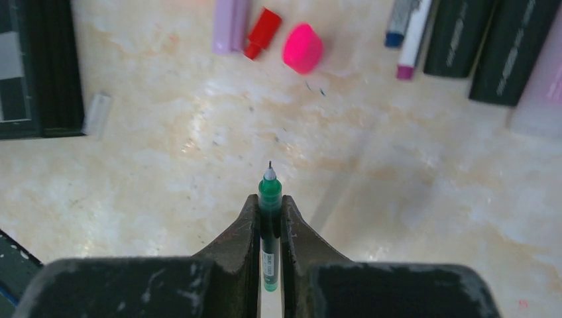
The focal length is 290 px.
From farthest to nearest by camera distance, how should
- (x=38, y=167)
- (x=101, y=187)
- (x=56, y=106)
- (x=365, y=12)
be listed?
(x=38, y=167) → (x=101, y=187) → (x=56, y=106) → (x=365, y=12)

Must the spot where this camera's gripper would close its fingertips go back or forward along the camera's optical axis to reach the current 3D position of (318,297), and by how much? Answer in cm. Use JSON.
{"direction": "back", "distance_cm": 11.7}

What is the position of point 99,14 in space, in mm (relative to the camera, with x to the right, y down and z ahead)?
(-160, -129, 249)

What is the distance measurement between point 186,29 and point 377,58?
147mm

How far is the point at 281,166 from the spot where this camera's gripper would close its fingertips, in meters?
0.07

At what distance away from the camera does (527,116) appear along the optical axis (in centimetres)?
15.3

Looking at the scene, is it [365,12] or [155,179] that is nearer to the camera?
[365,12]

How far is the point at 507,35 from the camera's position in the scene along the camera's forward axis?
0.15m

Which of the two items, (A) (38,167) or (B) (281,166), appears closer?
(B) (281,166)

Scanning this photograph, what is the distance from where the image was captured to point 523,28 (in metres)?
0.15

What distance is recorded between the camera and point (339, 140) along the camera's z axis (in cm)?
19.6

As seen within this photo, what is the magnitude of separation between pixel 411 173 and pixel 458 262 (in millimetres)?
64

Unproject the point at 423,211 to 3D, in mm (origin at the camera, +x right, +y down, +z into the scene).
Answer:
(92, 33, 184)

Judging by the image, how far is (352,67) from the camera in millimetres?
188

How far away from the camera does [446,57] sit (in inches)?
6.27

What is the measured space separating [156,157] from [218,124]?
2.70 inches

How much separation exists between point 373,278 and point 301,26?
16.1 cm

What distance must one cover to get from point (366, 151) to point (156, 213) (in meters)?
0.19

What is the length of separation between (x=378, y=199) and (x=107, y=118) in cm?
24.3

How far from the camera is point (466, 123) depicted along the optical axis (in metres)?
0.17

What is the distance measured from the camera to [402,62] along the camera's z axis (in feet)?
0.56

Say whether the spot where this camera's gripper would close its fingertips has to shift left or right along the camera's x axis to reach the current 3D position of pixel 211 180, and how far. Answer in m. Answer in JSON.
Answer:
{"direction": "left", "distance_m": 0.053}

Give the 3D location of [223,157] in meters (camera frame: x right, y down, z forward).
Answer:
(-0.046, -0.003, 0.227)

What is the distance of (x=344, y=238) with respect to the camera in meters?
0.20

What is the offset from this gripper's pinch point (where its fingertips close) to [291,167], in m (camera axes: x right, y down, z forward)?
(0.011, -0.016, 0.061)

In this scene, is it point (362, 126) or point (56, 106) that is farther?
point (56, 106)

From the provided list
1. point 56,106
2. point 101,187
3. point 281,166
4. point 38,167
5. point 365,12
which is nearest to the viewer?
point 365,12
